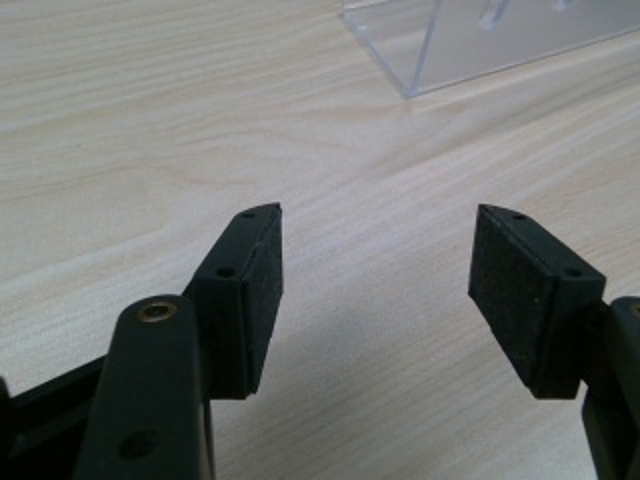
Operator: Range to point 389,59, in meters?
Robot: Around 0.195 m
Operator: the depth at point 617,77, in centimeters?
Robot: Around 20.0 cm
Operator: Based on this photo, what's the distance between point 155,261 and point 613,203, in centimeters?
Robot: Around 16.8 cm
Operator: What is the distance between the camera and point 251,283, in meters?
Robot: Around 0.076 m
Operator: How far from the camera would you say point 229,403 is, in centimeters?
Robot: Around 11.9 cm
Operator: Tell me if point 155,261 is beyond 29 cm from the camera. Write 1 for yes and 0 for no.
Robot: 0
